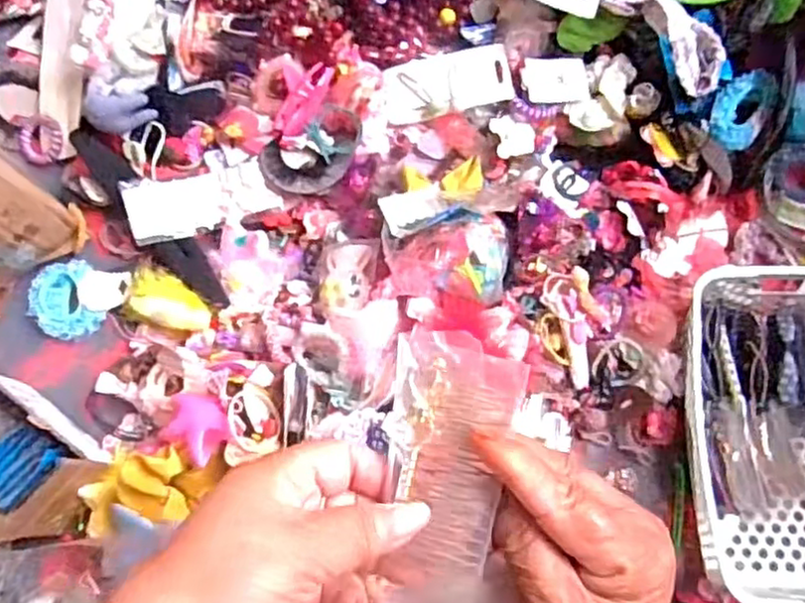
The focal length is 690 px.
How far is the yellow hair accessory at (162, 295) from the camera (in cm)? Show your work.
Opposite edges: (128, 287), (212, 314)
Actual size ≈ 8.7 cm
Apparent size = √((212 − 128)² + (314 − 287)²) = 88 px
Distance = focal length × actual size ÷ apparent size = 690 × 8.7 ÷ 88 = 68.2 cm
